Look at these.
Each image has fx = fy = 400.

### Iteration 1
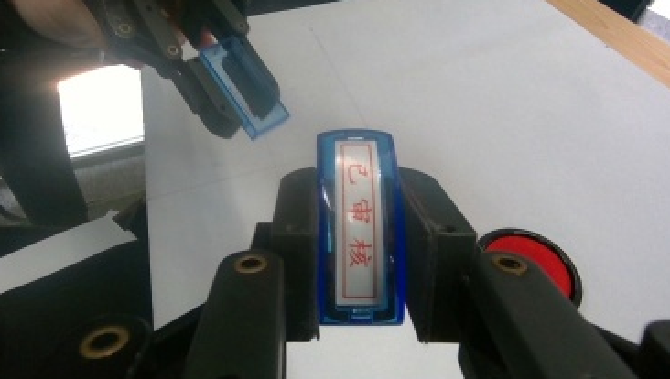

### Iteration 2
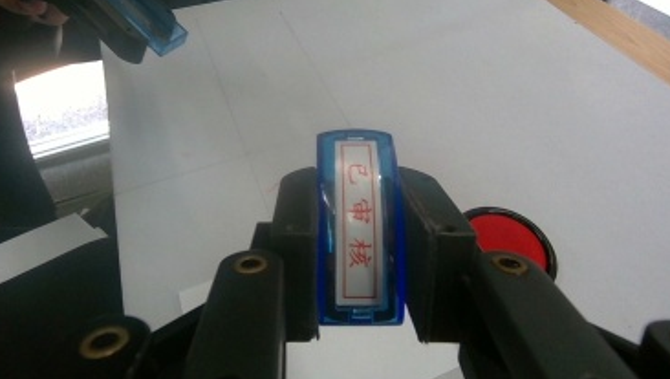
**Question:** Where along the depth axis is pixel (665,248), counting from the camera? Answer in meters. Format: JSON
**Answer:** {"answer_m": 0.281}

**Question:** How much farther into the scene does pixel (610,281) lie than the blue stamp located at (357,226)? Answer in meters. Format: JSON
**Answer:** {"answer_m": 0.174}

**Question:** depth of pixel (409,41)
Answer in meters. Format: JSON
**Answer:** {"answer_m": 0.420}

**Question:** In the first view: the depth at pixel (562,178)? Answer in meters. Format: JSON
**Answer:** {"answer_m": 0.330}

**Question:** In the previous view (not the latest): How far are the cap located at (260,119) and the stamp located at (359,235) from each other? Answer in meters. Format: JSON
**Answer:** {"answer_m": 0.125}

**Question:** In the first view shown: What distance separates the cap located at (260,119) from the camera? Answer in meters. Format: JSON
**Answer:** {"answer_m": 0.200}

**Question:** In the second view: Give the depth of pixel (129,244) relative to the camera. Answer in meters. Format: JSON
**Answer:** {"answer_m": 0.277}

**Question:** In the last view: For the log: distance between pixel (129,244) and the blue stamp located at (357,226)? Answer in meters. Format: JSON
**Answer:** {"answer_m": 0.241}

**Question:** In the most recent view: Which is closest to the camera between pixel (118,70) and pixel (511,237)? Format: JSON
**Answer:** {"answer": "pixel (511,237)"}

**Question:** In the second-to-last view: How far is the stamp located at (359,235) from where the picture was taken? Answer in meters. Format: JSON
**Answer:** {"answer_m": 0.091}

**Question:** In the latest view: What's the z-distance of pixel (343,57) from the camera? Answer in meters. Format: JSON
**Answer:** {"answer_m": 0.403}

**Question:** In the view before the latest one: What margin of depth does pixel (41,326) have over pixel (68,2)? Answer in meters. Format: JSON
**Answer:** {"answer_m": 0.054}

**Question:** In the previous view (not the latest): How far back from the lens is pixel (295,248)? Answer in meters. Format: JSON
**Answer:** {"answer_m": 0.077}

